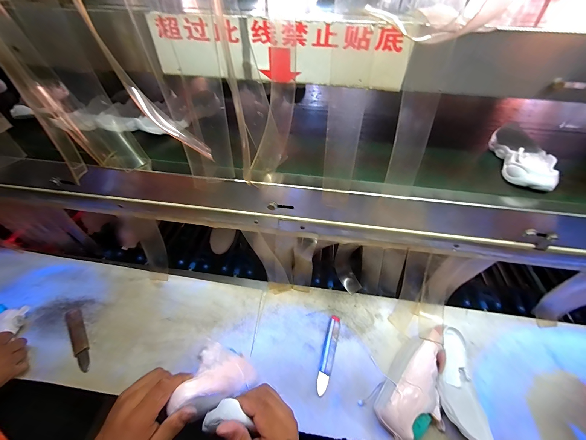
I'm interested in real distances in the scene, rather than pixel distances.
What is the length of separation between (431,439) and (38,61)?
3.415 feet

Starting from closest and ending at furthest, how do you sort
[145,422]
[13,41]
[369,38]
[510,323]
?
[145,422] < [369,38] < [13,41] < [510,323]

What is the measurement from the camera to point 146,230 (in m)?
0.783

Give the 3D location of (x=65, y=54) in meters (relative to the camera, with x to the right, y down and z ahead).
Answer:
(-0.481, -0.350, 0.531)

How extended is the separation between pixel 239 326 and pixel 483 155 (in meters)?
0.672

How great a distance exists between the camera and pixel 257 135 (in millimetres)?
437

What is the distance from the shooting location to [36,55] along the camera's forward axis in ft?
1.582

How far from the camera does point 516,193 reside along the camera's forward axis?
1.505 ft

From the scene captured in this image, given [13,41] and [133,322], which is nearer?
[13,41]

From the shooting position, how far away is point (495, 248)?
0.491 metres

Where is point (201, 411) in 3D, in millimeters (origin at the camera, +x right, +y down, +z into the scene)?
(-126, 264, 346)

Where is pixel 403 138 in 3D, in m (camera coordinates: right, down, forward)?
(0.162, -0.118, 0.366)

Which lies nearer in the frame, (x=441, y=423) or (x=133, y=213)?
(x=441, y=423)

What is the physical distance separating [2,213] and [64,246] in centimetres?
17.5

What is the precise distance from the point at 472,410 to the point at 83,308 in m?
0.878

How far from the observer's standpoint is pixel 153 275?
682 mm

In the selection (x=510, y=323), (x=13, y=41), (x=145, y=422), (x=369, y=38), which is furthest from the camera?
(x=510, y=323)

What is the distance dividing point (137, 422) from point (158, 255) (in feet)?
1.769

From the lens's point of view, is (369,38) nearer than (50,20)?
Yes

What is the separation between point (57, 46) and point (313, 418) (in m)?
0.891

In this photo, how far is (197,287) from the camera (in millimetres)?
672

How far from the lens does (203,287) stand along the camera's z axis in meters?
0.673

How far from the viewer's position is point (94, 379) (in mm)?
522
